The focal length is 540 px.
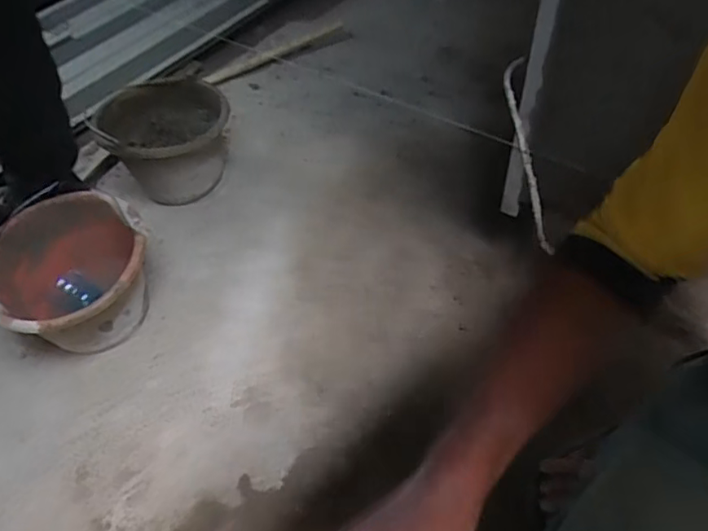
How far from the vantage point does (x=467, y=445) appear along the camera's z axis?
0.334 metres

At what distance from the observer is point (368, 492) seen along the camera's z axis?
0.672 m

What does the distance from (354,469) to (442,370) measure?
179mm

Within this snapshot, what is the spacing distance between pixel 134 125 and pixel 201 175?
0.458ft

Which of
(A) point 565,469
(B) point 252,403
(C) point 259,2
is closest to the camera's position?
(A) point 565,469

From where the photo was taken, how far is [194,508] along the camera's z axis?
66.0cm

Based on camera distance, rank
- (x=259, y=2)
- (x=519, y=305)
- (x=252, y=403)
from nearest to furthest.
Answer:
(x=252, y=403) < (x=519, y=305) < (x=259, y=2)

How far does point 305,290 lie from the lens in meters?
0.853

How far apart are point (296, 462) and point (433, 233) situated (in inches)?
16.72

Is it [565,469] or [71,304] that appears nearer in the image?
[565,469]

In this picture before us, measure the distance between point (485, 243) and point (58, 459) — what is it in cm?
69.4

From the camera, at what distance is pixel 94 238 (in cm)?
78.8

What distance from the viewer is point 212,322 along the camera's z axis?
83.7 centimetres

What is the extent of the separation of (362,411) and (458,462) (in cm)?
39.3

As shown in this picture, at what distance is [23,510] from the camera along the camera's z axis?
2.200 ft

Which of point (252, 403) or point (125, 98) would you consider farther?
point (125, 98)

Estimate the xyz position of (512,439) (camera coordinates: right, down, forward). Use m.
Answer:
(0.099, 0.109, 0.341)

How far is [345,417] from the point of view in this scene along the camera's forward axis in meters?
0.712

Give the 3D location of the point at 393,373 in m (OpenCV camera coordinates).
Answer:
(0.054, 0.150, 0.751)

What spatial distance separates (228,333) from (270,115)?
47.9 cm

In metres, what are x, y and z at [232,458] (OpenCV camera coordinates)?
(-0.160, 0.253, 0.706)

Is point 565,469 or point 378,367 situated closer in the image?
point 565,469

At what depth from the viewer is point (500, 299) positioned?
83.5 centimetres
